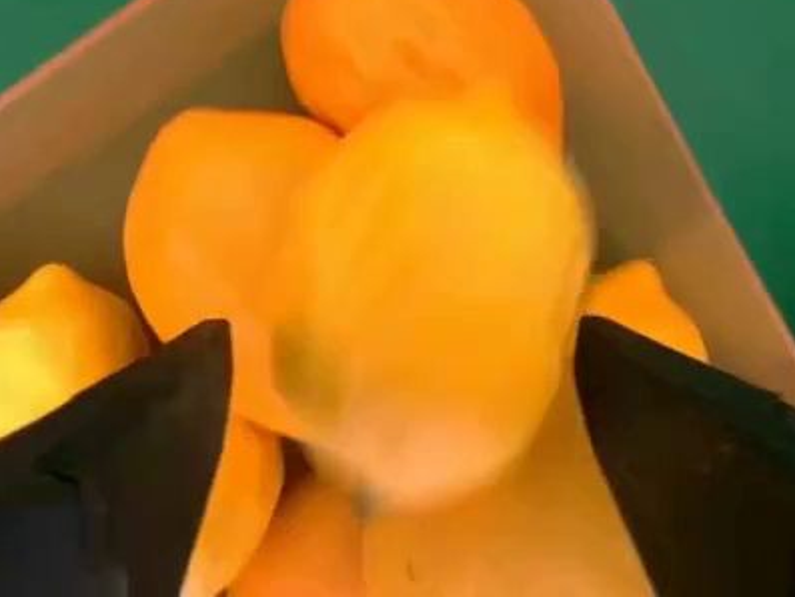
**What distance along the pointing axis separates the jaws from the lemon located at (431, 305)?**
8 mm

